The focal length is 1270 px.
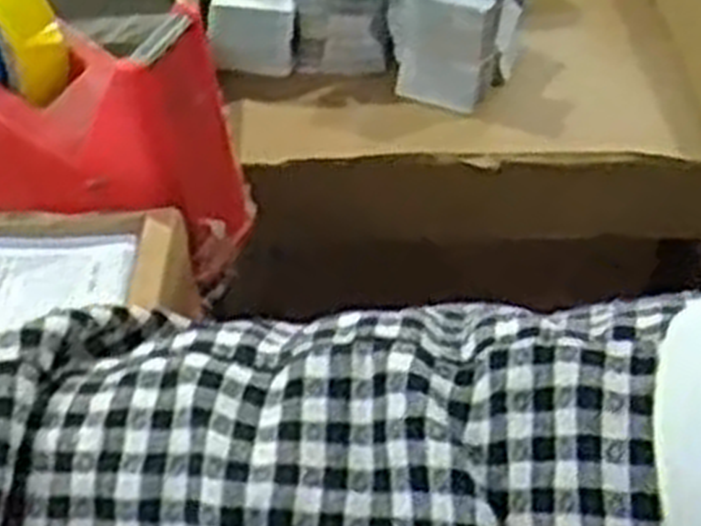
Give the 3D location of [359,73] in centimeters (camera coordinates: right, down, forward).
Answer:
(0.6, -12.7, 85.0)

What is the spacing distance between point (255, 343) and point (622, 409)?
0.276 feet

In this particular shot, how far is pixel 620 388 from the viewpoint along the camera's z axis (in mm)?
241

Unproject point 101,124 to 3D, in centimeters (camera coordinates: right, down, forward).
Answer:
(-8.7, -4.9, 44.4)

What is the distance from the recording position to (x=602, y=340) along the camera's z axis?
0.251 metres

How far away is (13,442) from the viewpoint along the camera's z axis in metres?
0.264

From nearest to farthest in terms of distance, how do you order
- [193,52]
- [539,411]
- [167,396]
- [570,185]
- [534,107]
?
1. [539,411]
2. [167,396]
3. [193,52]
4. [570,185]
5. [534,107]

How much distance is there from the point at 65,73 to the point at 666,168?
358 millimetres

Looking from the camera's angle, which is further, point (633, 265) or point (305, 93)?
point (305, 93)

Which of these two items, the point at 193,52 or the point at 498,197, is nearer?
the point at 193,52

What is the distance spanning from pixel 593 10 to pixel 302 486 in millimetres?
727

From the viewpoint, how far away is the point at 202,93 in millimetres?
451

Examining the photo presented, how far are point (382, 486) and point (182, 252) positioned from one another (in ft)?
0.708

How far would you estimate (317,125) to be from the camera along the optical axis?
2.611ft

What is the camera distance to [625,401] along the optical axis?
0.239 m

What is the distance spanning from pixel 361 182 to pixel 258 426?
1.449 ft

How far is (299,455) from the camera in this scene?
25.7 cm

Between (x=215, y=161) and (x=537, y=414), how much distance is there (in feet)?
0.817

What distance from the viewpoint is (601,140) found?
79.9cm

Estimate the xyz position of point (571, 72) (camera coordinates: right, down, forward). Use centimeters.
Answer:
(14.9, -12.8, 85.1)

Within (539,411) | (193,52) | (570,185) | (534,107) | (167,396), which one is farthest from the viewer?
(534,107)

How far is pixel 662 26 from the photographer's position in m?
0.888

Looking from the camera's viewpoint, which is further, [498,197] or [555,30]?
[555,30]
